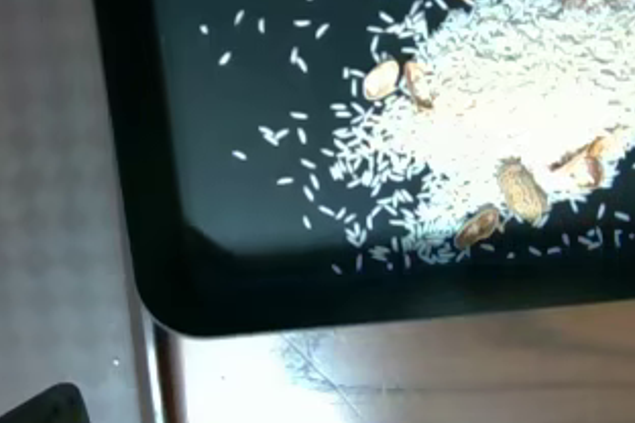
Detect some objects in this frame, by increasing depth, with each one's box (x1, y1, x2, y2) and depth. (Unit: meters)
1. brown seed pod: [362, 59, 399, 102]; 0.272 m
2. brown seed pod: [552, 136, 613, 189]; 0.276 m
3. brown seed pod: [497, 159, 550, 226]; 0.277 m
4. brown seed pod: [454, 205, 501, 250]; 0.280 m

